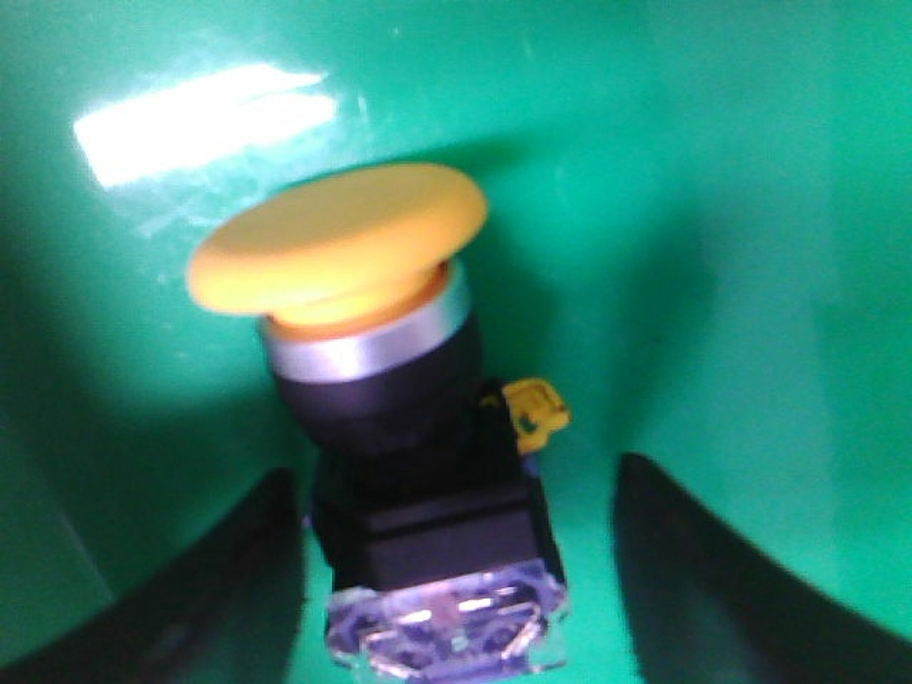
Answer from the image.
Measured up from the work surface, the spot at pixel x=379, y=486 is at 2.7 centimeters.
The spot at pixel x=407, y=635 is 3.2 centimeters above the work surface.
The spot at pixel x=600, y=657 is 0.0 centimeters above the work surface.
